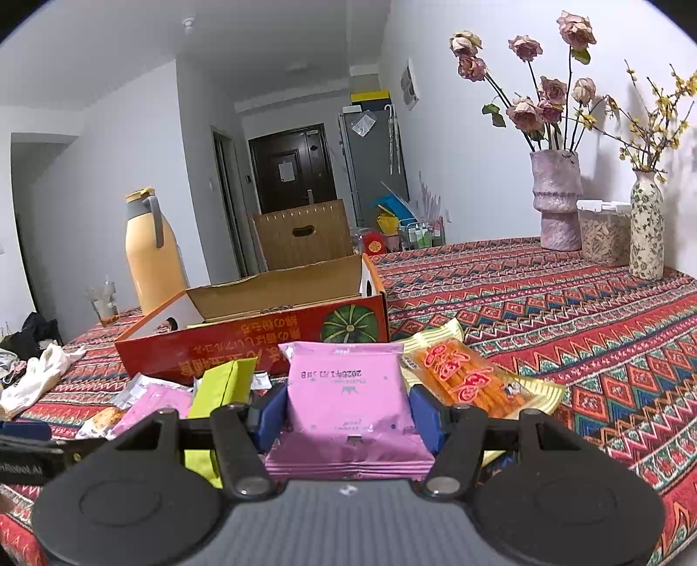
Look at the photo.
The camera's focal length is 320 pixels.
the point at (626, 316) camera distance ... 30 cm
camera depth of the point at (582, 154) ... 60 cm
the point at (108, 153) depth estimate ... 232 cm
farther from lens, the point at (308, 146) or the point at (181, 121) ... the point at (308, 146)
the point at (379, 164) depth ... 298 cm
